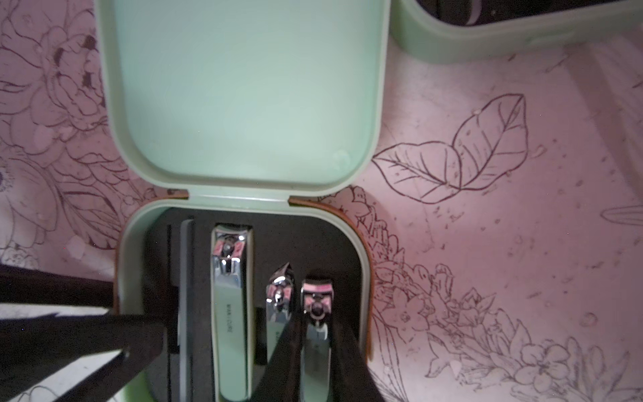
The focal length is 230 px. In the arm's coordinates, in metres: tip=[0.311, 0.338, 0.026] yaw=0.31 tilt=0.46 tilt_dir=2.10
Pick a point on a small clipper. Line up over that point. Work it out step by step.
Small clipper: at (315, 296)
Going straight down, the gripper lands at: (317, 325)
Offset right in the image: about 0.000 m
Offset up in the image: about 0.013 m
Image right, in the arm's axes = (cos(yaw), sin(yaw)) = (cos(0.31), sin(0.31)) = (0.952, 0.305)
Image up, in the arm's axes = (-sin(yaw), cos(yaw)) = (-0.305, 0.952)
Move = offset right * image right + offset up * image up = 0.000 * (0.952, 0.305) + 0.013 * (-0.305, 0.952) = (-0.004, 0.012) m
Target = tip + move = (0.311, 0.338) + (-0.004, 0.012) = (0.307, 0.350) m
Length of the move = sqrt((-0.004)^2 + 0.012^2) = 0.013 m
Lined up before the move (within 0.02 m)? 0.013 < 0.02, so yes
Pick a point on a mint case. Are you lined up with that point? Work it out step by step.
Mint case: at (243, 104)
Going straight down, the gripper lands at: (317, 325)
Offset right in the image: about -0.029 m
Offset up in the image: about 0.084 m
Image right, in the arm's axes = (cos(yaw), sin(yaw)) = (cos(0.31), sin(0.31)) = (0.952, 0.305)
Image up, in the arm's axes = (-sin(yaw), cos(yaw)) = (-0.305, 0.952)
Move = offset right * image right + offset up * image up = -0.029 * (0.952, 0.305) + 0.084 * (-0.305, 0.952) = (-0.053, 0.071) m
Target = tip + move = (0.311, 0.338) + (-0.053, 0.071) = (0.258, 0.409) m
Length of the move = sqrt((-0.053)^2 + 0.071^2) = 0.089 m
Lined up (within 0.02 m)? 0.089 >= 0.02, so no
